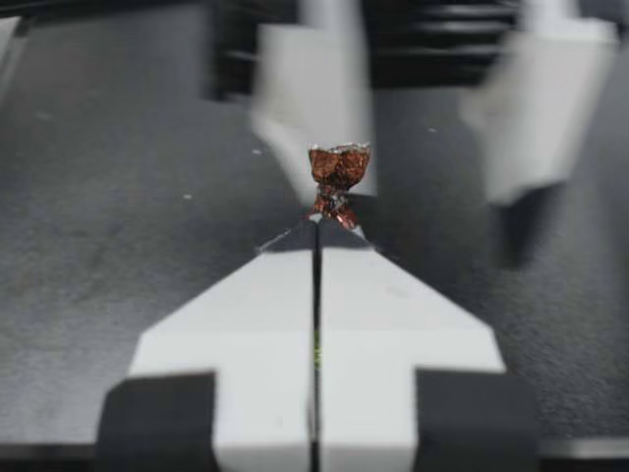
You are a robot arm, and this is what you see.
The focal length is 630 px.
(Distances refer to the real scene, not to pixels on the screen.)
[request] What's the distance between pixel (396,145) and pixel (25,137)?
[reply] Around 30.2 cm.
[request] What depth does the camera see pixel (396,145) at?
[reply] Around 45.3 cm.
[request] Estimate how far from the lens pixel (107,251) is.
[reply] Around 43.2 cm.
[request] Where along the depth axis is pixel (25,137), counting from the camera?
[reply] Around 51.1 cm.
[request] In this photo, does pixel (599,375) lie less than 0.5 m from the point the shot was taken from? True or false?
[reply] True.
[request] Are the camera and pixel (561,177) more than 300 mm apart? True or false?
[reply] True.
